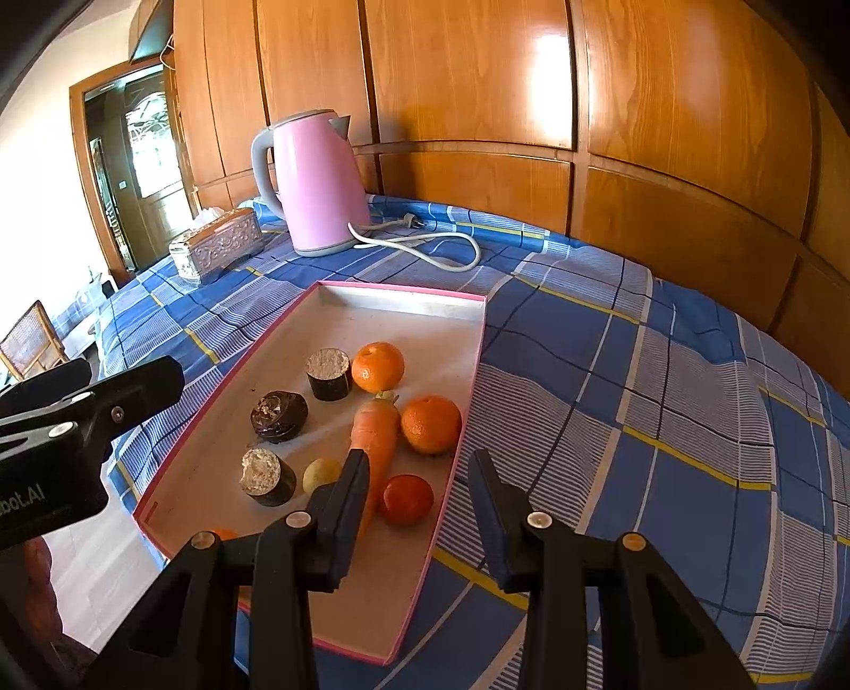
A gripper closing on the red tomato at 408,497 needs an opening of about 28 mm.
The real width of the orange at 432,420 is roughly 36 mm.
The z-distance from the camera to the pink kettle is 439 mm.
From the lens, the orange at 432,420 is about 195 mm away.
